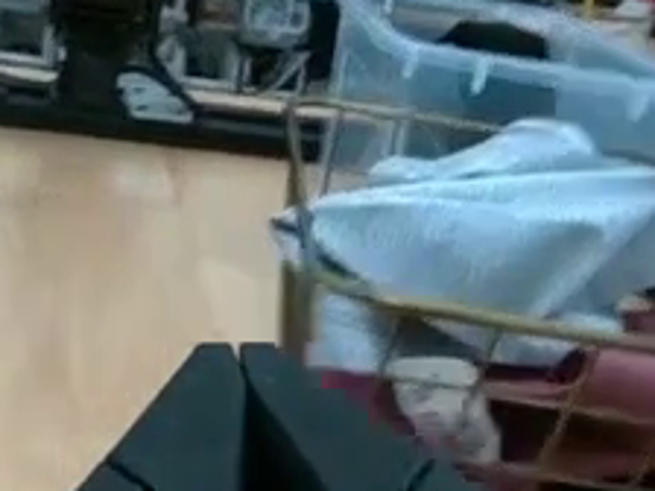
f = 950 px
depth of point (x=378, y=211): 36.3 cm.
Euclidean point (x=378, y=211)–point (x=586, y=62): 37.1 cm.
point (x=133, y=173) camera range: 68.2 cm.
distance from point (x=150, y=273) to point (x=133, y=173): 17.1 cm.
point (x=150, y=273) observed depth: 53.1 cm.
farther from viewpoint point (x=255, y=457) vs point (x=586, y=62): Point (x=586, y=62).
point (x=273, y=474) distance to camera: 8.5 cm.
